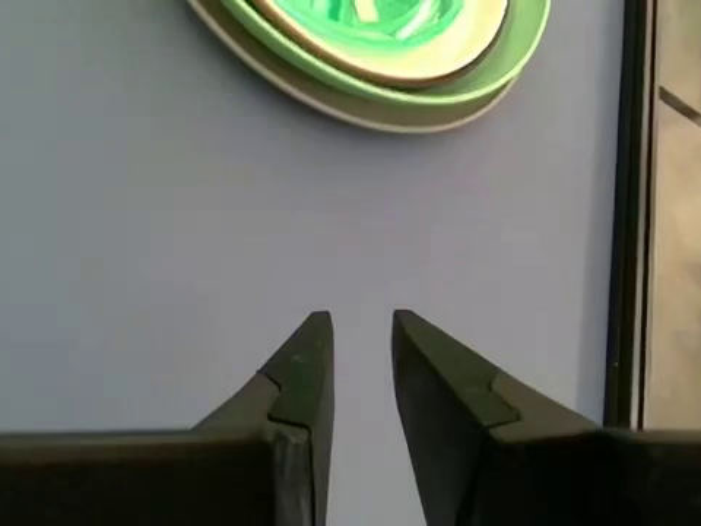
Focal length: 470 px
Estimate the camera's range to pixel column 272, row 149. (Unit: meters) Just the number.
Answer:
0.238
Which is at a greater distance from the camera, pixel column 535, row 208 or pixel column 446, row 304?
Answer:
pixel column 535, row 208
Estimate, in the real 3D scene, the distance from pixel column 446, row 304 to pixel column 272, row 149. (Unit: meters) Just the number.
Answer:
0.133
Depth reading at pixel column 377, row 497? (Unit: meters) Just the number.
Answer:
0.247
What's the spatial distance between pixel column 535, row 208 and pixel column 76, row 164? (Unit: meters) Just the number.
Answer:
0.276
Of pixel column 450, row 253 and pixel column 320, row 366, which sits deeper in the scene?
Answer:
pixel column 450, row 253
depth of pixel column 76, row 164
(Unit: meters) Just the number.
Answer:
0.192
